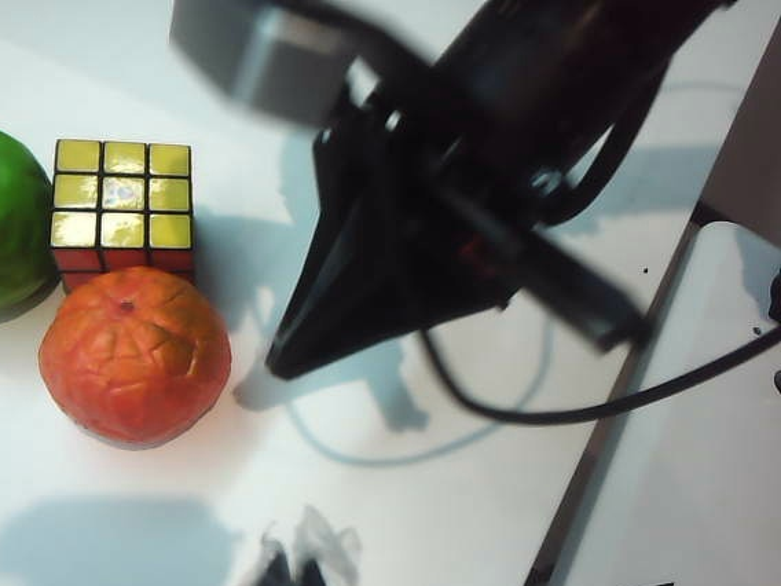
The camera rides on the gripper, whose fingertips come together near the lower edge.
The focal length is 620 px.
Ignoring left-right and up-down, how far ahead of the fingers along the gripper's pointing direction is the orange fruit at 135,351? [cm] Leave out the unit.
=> 13.5
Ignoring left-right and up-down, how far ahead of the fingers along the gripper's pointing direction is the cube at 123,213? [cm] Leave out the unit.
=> 19.2
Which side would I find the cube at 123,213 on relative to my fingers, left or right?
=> left
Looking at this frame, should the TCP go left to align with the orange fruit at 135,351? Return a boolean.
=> true
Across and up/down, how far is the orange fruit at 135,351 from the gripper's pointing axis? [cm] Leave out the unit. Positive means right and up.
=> (-7.3, -4.0)
